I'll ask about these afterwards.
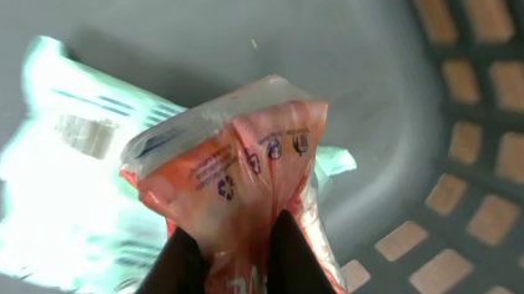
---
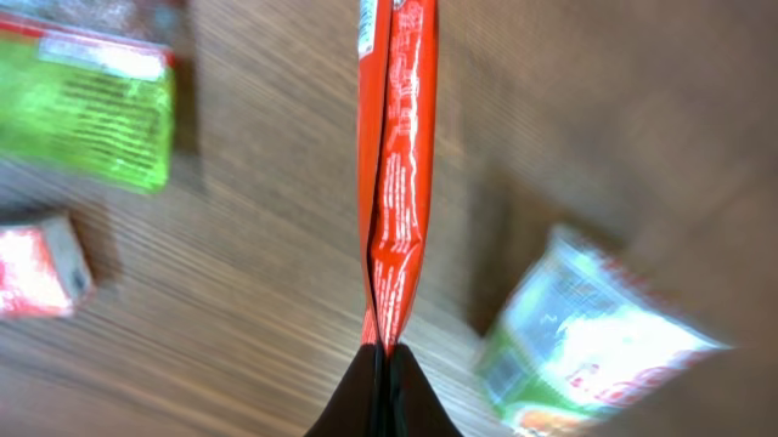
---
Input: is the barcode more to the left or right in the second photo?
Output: right
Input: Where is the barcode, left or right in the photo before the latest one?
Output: left
